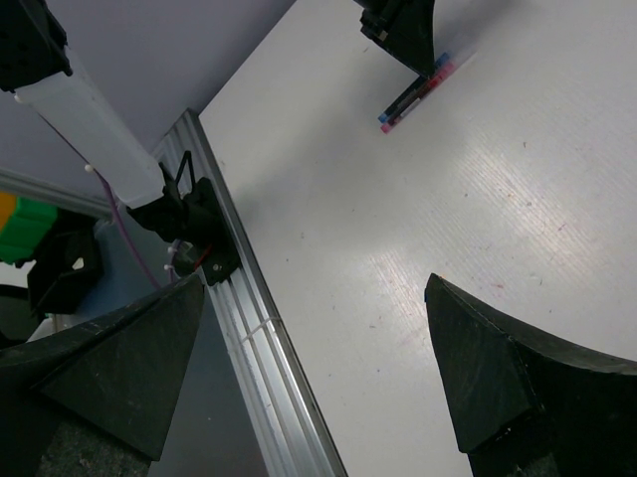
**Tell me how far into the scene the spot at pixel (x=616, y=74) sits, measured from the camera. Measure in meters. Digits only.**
0.368

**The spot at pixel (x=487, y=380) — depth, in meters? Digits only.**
0.093

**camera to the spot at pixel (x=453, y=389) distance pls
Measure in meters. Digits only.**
0.118

